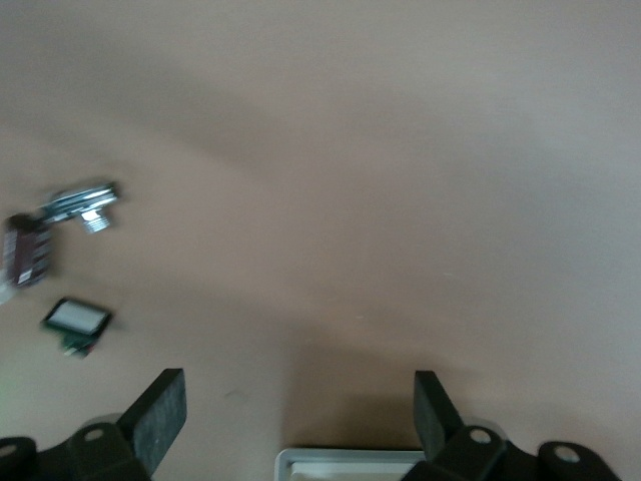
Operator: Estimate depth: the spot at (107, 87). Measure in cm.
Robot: 28.3 cm
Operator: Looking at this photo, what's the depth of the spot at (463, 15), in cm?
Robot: 26.2 cm
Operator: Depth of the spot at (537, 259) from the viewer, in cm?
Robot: 35.9 cm
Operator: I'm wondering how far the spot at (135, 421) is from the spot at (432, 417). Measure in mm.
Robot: 91 mm
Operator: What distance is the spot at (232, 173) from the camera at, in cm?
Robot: 31.7 cm
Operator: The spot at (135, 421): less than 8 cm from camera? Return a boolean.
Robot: False
